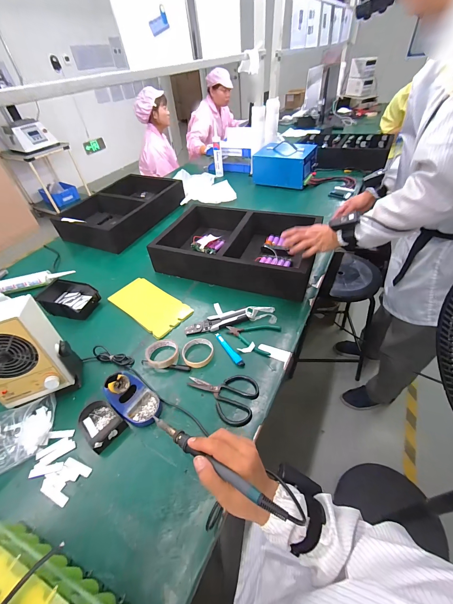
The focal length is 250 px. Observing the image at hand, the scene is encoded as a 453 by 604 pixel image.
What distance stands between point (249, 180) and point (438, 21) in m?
1.028

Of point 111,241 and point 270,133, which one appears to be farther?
point 270,133

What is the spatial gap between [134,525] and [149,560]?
57mm

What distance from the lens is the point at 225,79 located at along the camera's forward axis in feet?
6.074

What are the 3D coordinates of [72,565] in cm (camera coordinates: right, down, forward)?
(-24.9, 42.5, 41.0)

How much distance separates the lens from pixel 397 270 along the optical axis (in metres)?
0.840

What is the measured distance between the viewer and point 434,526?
849 mm

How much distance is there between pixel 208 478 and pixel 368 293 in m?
0.939

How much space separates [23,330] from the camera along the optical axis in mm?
506

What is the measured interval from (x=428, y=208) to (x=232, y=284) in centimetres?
52.2

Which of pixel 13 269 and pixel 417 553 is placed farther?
pixel 13 269

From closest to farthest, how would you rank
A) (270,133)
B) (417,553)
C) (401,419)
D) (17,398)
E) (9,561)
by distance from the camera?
(417,553), (9,561), (17,398), (401,419), (270,133)

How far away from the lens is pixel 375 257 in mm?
1806

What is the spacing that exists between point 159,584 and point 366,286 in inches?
40.65

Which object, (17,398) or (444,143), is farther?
(17,398)

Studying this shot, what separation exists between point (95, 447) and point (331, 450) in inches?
38.08

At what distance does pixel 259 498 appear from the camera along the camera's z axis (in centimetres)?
29.2

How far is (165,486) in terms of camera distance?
477mm

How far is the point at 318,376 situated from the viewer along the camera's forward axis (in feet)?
4.244

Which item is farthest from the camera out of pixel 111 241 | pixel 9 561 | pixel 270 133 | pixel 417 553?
pixel 270 133

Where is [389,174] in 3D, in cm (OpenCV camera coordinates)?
(55.6, -43.5, 86.3)

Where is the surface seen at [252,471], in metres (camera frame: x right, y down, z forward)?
(0.034, 0.220, 0.329)

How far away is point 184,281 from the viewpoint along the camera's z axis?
895 mm
